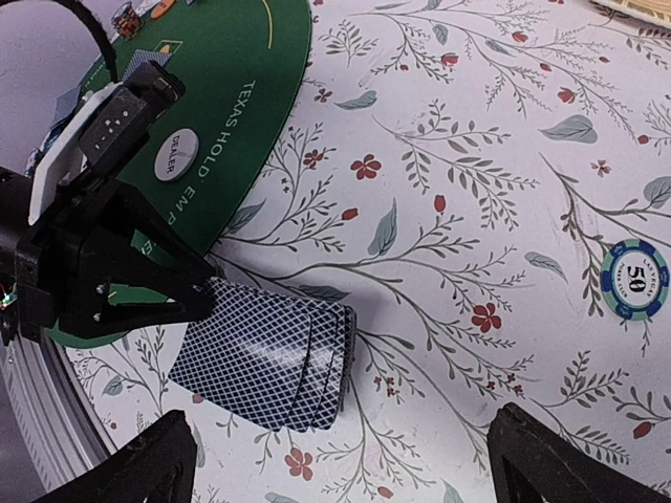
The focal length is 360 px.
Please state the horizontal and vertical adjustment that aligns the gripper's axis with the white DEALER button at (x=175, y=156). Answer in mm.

129 mm left and 44 mm up.

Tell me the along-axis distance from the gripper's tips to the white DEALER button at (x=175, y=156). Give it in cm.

~20.4 cm.

